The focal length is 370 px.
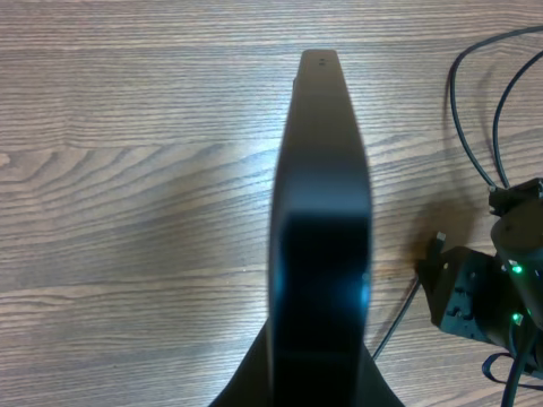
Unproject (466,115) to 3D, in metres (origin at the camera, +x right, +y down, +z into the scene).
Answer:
(0.205, -0.092, 0.374)

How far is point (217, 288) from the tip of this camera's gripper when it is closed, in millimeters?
274

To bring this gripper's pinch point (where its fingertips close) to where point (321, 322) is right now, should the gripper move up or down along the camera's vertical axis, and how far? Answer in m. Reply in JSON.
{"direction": "up", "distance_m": 0.016}

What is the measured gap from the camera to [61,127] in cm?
34.0

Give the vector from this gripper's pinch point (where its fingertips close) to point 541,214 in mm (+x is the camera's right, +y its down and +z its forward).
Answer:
(142, -28, 95)

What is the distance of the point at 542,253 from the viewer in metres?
0.168

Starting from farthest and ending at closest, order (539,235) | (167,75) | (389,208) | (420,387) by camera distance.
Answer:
(389,208), (167,75), (539,235), (420,387)

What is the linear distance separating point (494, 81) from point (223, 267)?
1.122 feet

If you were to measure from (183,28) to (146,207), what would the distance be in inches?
6.67

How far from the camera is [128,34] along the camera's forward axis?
34.1cm

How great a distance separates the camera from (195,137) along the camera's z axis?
0.350 meters

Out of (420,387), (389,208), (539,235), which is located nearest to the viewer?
(420,387)

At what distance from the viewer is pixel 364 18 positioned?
36.0cm

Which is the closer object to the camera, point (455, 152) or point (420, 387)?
point (420, 387)

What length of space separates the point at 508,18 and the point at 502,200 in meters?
0.223

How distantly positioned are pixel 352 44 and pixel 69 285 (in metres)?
0.353

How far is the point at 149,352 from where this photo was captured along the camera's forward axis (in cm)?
35.6

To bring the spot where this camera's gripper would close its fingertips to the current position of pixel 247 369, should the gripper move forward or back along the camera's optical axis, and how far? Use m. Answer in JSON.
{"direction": "back", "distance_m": 0.030}

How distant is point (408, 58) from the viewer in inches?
14.38

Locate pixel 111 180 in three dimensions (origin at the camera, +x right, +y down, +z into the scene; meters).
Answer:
(-0.146, -0.021, 0.346)

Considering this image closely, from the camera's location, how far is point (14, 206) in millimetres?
339

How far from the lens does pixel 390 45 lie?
0.363 metres

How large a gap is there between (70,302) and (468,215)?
404mm

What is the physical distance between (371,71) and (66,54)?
285mm

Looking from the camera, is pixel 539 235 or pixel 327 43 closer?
pixel 539 235

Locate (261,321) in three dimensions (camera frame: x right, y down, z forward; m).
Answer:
(-0.009, 0.117, 0.364)

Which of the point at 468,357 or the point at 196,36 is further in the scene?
the point at 468,357
